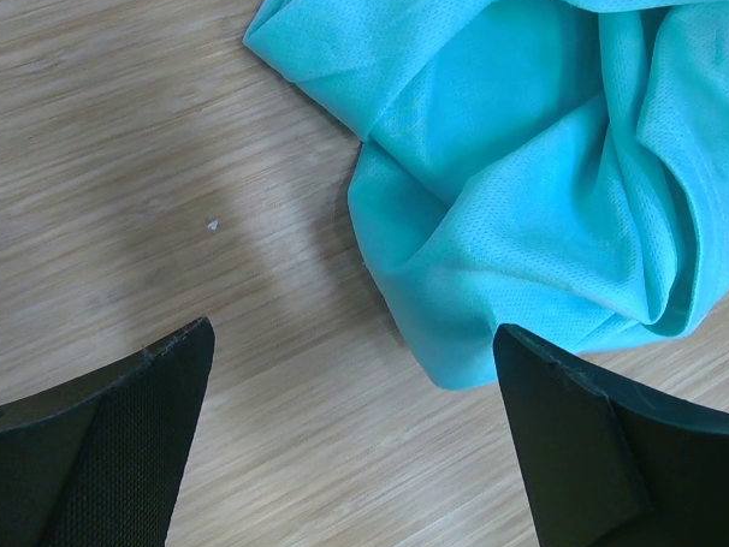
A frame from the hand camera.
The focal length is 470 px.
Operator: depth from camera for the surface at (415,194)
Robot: 0.166 m
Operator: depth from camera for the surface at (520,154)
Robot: 0.148 m
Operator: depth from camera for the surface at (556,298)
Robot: 0.155 m
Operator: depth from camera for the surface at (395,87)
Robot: 0.145 m
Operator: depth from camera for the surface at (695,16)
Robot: 0.151 m
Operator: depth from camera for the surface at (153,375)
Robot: 0.106 m
